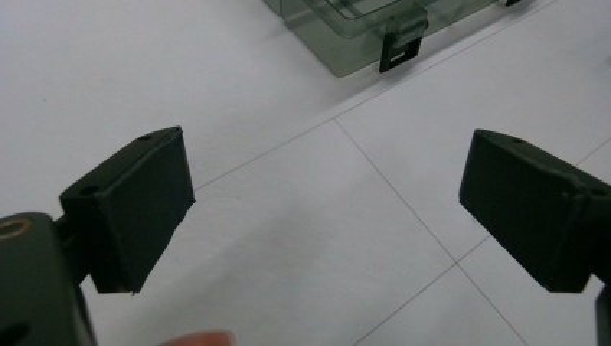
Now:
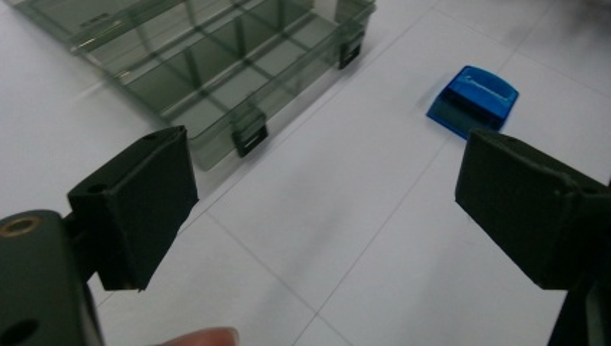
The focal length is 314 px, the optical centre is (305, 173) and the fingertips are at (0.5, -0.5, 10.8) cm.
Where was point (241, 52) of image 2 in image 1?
out of view
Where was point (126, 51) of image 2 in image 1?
out of view
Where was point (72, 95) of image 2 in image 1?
out of view
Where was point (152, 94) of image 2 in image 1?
out of view
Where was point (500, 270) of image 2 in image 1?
out of view
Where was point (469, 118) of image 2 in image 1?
out of view
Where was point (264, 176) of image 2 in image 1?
[405, 98]
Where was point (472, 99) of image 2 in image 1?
out of view
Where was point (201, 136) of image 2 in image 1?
[361, 19]
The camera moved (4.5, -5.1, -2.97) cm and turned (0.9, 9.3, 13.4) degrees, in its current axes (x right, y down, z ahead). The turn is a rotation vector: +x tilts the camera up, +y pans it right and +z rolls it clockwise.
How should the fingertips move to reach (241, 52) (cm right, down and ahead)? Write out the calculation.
In image 1: out of view, so can't triangulate
Depth by eye ≈ 26.4 cm
Right of the camera = (x − centre x) × depth ÷ focal length = (241 − 305) × 26.4 ÷ 314 = -5.4 cm
Down from the camera = (y − centre y) × depth ÷ focal length = (52 − 173) × 26.4 ÷ 314 = -10.2 cm
Offset = (right, down, depth) − fingertips = (-5.4, -10.2, 26.4) − (0.5, -0.5, 10.8) = (-5.9, -9.7, 15.6) cm
If I closed now, would that point be between the fingertips? no
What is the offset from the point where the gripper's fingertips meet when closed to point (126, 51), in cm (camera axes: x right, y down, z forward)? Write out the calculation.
In image 1: out of view, so can't triangulate
Depth by eye ≈ 25.0 cm
Right of the camera ≈ -14.5 cm
Down from the camera ≈ -9.8 cm
Offset = (right, down, depth) − fingertips = (-14.5, -9.8, 25.0) − (0.5, -0.5, 10.8) = (-15.0, -9.3, 14.2) cm
If I closed now, would that point be between the fingertips? no
